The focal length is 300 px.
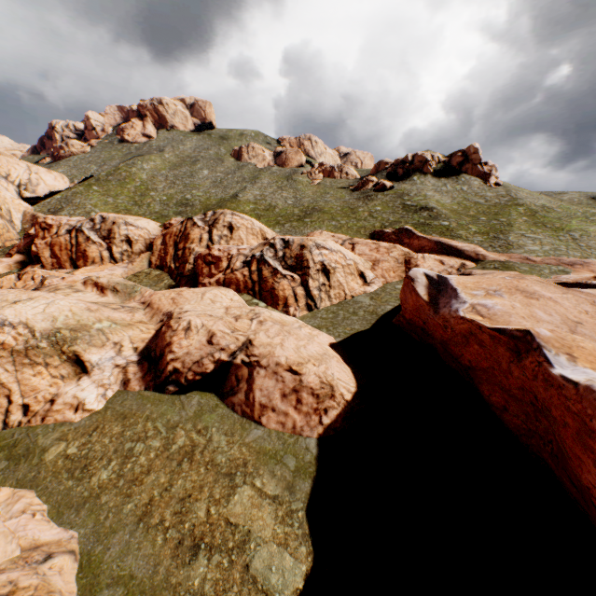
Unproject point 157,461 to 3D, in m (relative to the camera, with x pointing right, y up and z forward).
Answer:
(-7.22, -8.35, 15.30)

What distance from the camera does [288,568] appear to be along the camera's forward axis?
36.1 feet

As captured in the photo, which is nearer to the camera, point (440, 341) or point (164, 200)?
point (440, 341)

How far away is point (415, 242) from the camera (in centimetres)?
3888

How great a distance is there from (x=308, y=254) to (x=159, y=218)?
44.7 meters

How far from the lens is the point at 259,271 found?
29436 millimetres

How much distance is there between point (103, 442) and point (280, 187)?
7043 centimetres

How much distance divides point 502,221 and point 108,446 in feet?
180

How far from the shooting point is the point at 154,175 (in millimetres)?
78160

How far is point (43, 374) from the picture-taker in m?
18.8

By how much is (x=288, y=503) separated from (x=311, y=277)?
19471 mm

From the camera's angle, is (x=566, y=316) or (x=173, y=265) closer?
(x=566, y=316)

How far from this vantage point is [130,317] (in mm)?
25111

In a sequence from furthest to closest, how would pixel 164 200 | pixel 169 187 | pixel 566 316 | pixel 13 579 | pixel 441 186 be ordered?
pixel 169 187
pixel 164 200
pixel 441 186
pixel 566 316
pixel 13 579

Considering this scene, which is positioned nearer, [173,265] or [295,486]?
[295,486]

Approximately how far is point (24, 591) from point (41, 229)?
49228mm

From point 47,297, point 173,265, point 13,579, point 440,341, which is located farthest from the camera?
point 173,265

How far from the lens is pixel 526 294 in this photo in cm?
1611

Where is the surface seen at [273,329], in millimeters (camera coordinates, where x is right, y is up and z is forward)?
(-1723, -2228, 21069)

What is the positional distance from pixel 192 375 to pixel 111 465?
5.98 meters

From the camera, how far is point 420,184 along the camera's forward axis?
65.7 meters

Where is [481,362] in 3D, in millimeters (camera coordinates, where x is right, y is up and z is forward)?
(8918, -3120, 14497)

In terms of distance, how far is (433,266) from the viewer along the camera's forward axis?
1303 inches
